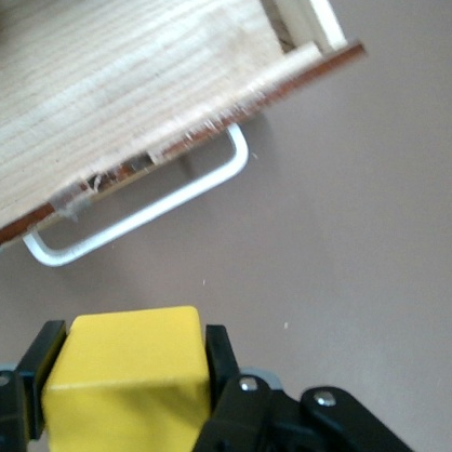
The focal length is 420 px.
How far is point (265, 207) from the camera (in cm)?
43.8
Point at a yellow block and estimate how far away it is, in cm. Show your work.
Location: (125, 387)
Edges: (49, 379), (208, 379)
Span in pixels = 208 − 49 = 159 px
Physical span ≈ 4.7 cm
Depth = focal length × physical span / span in pixels = 420 × 4.7 / 159 = 12.4 cm
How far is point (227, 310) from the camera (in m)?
0.451
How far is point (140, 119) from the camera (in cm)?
30.8
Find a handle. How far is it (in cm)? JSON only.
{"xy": [47, 256], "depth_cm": 34.1}
